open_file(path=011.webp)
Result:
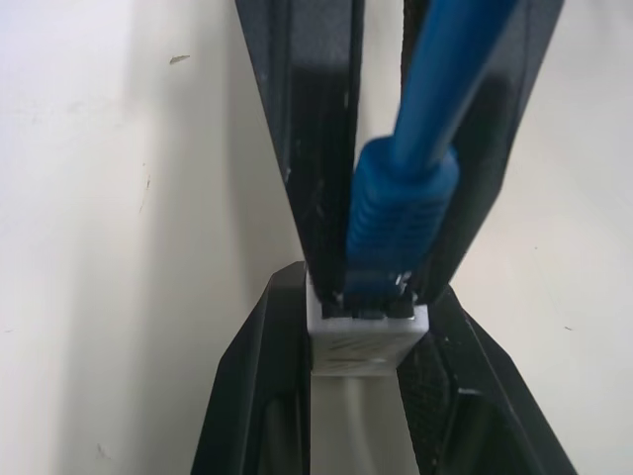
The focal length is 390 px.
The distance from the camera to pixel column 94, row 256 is 0.104 m.
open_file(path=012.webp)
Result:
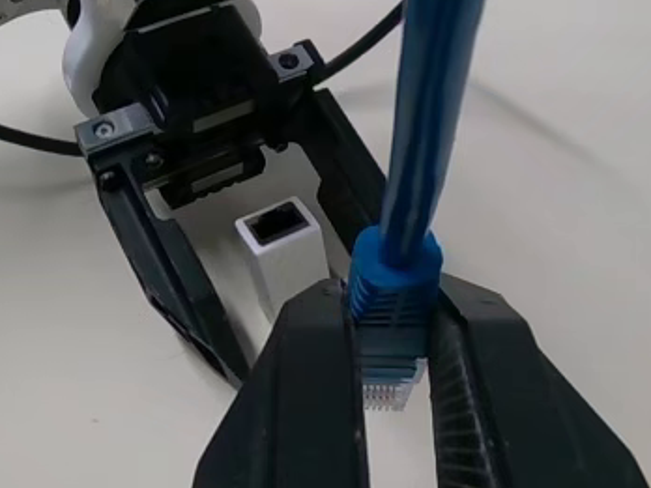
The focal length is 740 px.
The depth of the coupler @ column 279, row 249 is 0.204 m.
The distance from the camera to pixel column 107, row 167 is 0.209 m.
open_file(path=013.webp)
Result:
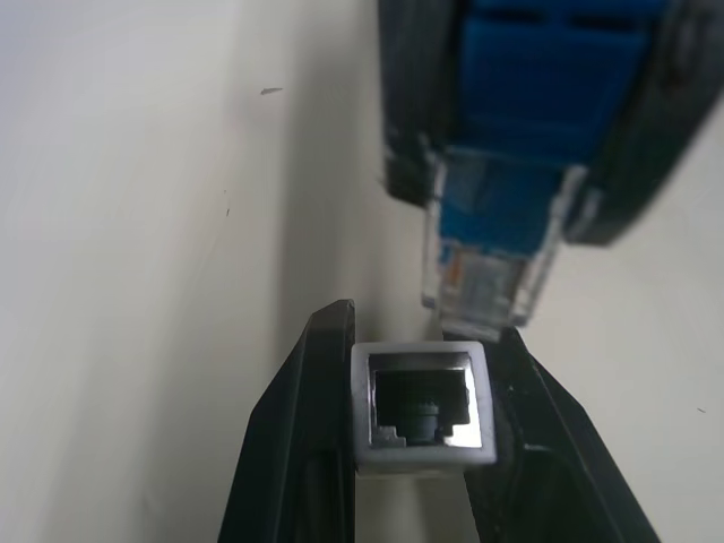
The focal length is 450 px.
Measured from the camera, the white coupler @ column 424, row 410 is 0.070 m away.
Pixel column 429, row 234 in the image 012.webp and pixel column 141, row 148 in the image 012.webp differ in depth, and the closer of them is pixel column 429, row 234 in the image 012.webp.
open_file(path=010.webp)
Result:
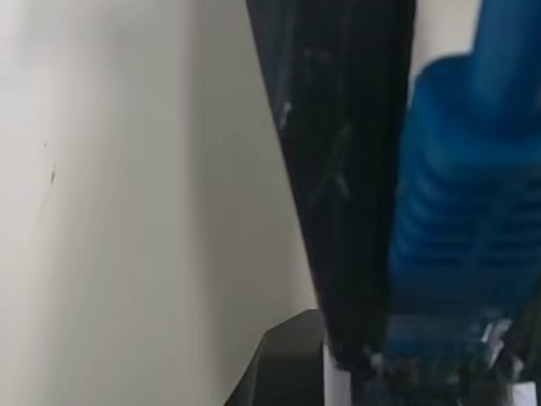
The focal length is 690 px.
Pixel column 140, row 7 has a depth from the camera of 0.140 m.
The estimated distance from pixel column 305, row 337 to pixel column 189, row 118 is 0.059 m.
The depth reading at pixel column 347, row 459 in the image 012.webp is 0.062 m.
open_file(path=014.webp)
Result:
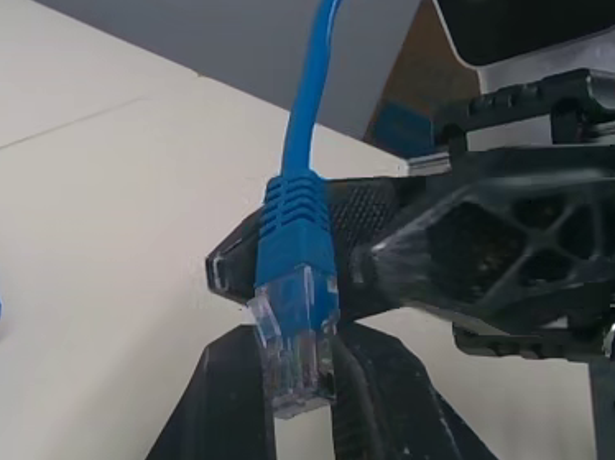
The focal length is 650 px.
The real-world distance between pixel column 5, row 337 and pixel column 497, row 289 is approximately 0.204 m.
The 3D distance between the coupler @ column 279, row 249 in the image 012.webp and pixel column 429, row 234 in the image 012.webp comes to 0.120 m.
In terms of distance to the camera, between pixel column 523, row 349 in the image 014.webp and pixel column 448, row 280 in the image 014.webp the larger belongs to pixel column 523, row 349 in the image 014.webp.
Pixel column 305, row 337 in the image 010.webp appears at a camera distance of 0.078 m.
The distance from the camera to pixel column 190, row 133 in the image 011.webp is 0.123 m.
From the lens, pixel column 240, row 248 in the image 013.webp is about 0.123 m away.
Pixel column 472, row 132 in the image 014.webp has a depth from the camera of 0.151 m.
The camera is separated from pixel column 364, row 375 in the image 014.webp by 0.076 m.
